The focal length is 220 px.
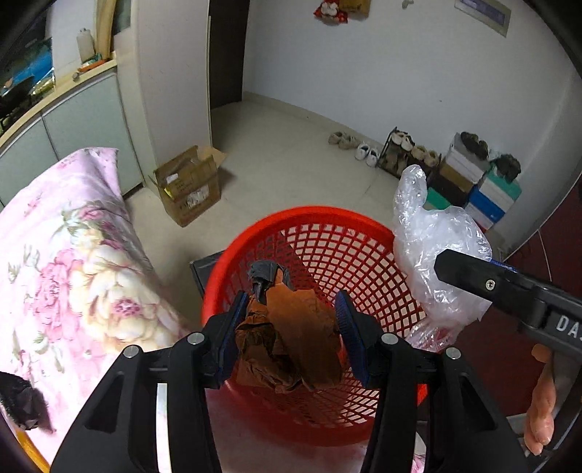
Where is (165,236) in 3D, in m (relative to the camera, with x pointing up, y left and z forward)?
(0.024, 0.572, 0.920)

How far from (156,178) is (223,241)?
1.376ft

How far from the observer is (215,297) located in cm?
14.6

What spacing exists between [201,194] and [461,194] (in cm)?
157.3

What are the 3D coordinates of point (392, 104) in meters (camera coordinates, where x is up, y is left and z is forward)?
(0.994, -0.737, 1.276)

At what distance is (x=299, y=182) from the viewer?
1.239 meters

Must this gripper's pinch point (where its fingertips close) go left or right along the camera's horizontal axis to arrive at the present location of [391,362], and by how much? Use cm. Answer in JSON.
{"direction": "right", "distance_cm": 3.4}

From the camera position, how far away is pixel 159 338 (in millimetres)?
118

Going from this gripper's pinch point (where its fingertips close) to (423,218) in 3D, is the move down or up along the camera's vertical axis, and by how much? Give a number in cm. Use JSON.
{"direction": "up", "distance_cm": 4.9}

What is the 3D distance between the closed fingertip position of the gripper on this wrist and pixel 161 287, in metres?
0.129

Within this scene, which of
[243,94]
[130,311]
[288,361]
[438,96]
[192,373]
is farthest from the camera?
[243,94]

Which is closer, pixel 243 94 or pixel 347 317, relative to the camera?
pixel 347 317

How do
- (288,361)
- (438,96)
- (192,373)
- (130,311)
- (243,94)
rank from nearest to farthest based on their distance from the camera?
(192,373), (288,361), (130,311), (438,96), (243,94)

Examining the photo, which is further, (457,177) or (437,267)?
(457,177)

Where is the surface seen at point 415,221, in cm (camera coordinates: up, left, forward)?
(1.3, -7.8, 12.4)

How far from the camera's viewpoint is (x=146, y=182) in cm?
103.6

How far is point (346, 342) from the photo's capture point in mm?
88

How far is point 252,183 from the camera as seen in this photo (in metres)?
1.186

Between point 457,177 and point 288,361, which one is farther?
point 457,177

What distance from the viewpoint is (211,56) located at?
1.317 m

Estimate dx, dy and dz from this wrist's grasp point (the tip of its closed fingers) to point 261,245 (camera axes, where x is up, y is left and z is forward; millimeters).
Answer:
(32, 25, 67)

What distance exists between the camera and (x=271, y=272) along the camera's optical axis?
119 mm

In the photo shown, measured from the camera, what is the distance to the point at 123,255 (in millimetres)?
151

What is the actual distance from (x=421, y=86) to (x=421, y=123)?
0.945 feet

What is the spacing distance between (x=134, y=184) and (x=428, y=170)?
1.822 meters

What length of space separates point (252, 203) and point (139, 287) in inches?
38.80

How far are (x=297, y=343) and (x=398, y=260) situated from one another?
0.289 feet
